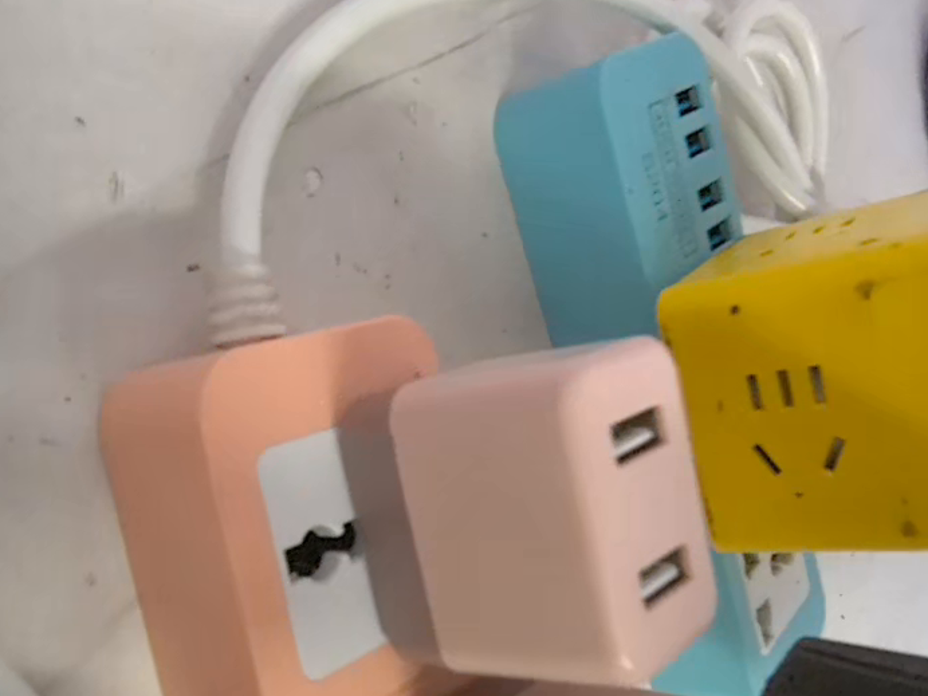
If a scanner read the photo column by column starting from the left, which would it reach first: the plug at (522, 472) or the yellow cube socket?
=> the plug
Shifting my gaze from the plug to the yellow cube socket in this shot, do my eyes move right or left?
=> right
